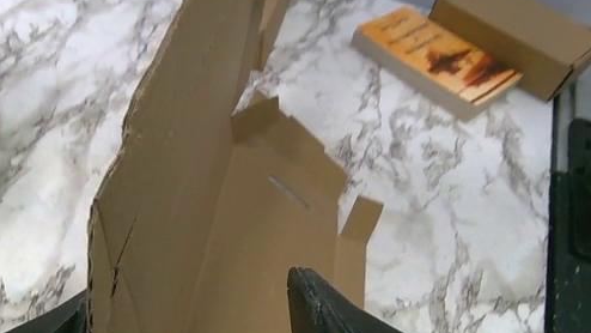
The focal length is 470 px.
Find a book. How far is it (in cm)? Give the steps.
Position in the image: (461, 77)
Edges: (367, 22), (496, 99)
Span in pixels = √((496 - 367)² + (99 - 22)²) = 150 px
Physical span ≈ 18.0 cm
Depth = focal length · physical span / span in pixels = 470 · 18.0 / 150 = 56.4 cm
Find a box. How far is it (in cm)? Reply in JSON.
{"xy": [552, 47], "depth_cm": 52.9}
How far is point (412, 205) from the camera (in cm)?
44.9
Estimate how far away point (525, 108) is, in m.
0.545
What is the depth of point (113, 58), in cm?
54.9
